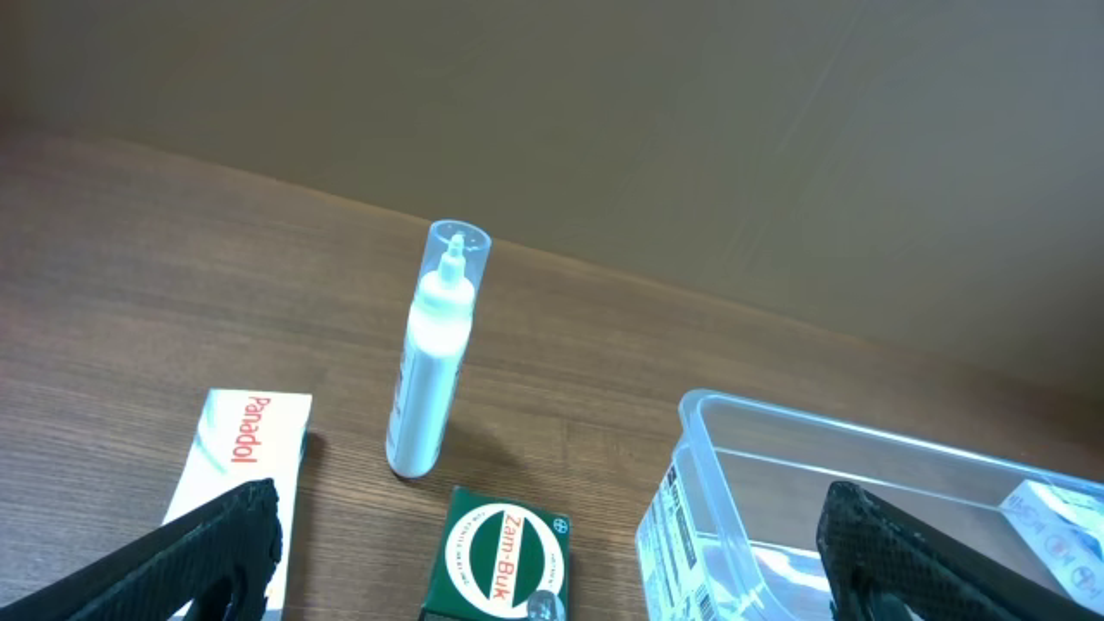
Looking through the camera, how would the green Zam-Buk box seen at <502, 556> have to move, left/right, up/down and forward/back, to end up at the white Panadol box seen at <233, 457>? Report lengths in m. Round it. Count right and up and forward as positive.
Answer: [-0.12, +0.05, +0.00]
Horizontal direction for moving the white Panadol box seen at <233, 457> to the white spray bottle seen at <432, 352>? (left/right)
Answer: right
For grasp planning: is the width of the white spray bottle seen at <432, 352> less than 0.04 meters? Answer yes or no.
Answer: yes
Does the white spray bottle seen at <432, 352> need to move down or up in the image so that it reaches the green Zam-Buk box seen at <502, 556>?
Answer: down
